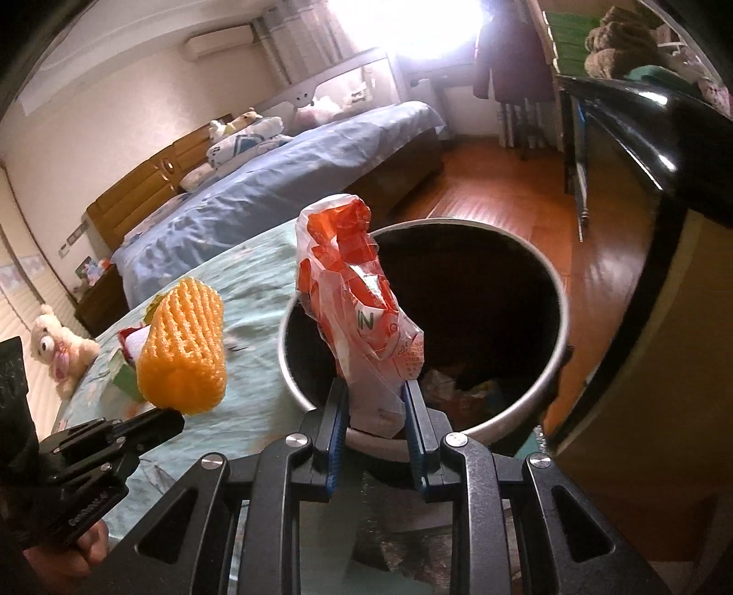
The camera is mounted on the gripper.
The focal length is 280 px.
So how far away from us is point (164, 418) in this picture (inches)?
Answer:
5.2 inches
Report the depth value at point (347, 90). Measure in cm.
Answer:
164.1 centimeters
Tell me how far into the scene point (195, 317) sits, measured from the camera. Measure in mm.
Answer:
144 millimeters
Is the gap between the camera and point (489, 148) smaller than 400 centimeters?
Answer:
yep
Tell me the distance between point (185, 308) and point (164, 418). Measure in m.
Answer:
0.072 meters
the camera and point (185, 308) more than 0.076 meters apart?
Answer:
yep
